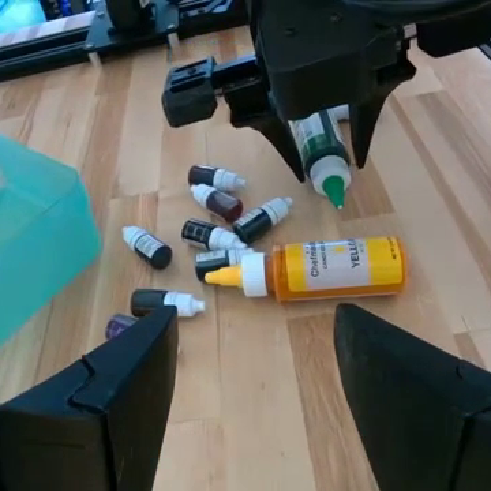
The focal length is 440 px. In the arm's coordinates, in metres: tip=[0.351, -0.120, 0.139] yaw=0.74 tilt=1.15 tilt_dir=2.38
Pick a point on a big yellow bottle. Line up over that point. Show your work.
Big yellow bottle: pixel (353, 266)
Spot straight below the gripper: below the image
Offset right in the image ≈ 0.051 m
Offset up in the image ≈ 0.108 m
Image right, in the arm's axes = (cos(yaw), sin(yaw)) = (cos(0.74), sin(0.74)) = (0.738, 0.674)
Image up, in the arm's axes = (-sin(yaw), cos(yaw)) = (-0.674, 0.738)
Move = offset right · image right + offset up · image up = 0.051 · (0.738, 0.674) + 0.108 · (-0.674, 0.738) = (-0.035, 0.114) m
New position = tip + move = (0.351, -0.120) + (-0.035, 0.114) = (0.316, -0.006) m
Distance to move = √((-0.035)² + 0.114²) = 0.119 m
Lined up already (within 0.02 m)? 0.119 ≥ 0.02, so no
